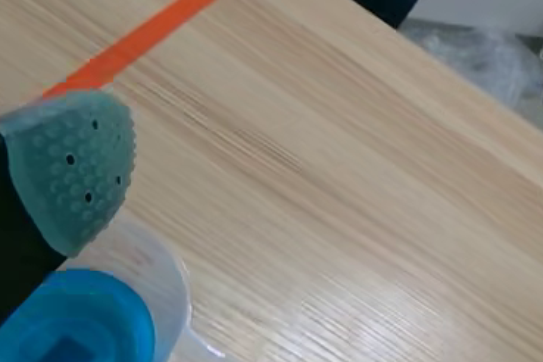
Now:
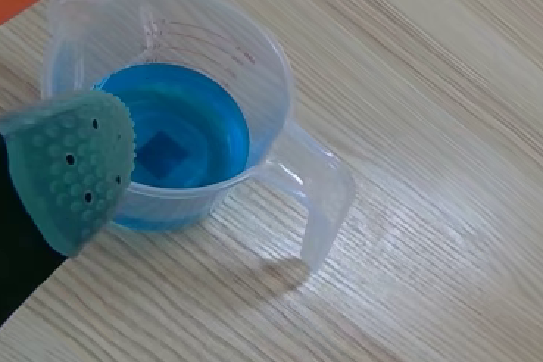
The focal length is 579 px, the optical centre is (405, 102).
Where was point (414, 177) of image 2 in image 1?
[330, 338]
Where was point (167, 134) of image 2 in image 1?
[71, 337]
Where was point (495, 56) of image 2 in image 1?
[407, 198]
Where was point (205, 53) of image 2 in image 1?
[105, 259]
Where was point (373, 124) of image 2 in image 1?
[287, 288]
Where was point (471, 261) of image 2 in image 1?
out of view
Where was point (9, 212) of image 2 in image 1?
on the gripper
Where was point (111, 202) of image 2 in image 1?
on the gripper
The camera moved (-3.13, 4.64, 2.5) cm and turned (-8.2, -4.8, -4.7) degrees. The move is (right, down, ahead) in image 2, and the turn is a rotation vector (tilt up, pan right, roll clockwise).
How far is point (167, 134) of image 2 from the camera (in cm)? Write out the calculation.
Same point in image 1: (71, 337)
Lens distortion: too large to triangulate
Estimated depth ≈ 28.4 cm
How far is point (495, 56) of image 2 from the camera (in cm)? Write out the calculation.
Same point in image 1: (407, 198)
Lens distortion: small
Without the rotation = (407, 198) rotated by (8.2, 4.8, 4.7) degrees = (451, 116)
Shift in y = 116 - 56 = 60 px
Pixels from centre = 116 - 102 = 14 px
Depth = (focal length · move down - pixels from centre · move ahead) / shift = (579 · 4.64 - 14 · 2.5) / 60 = (2686.56 - 35) / 60 = 2651.56 / 60 = 44.2 cm
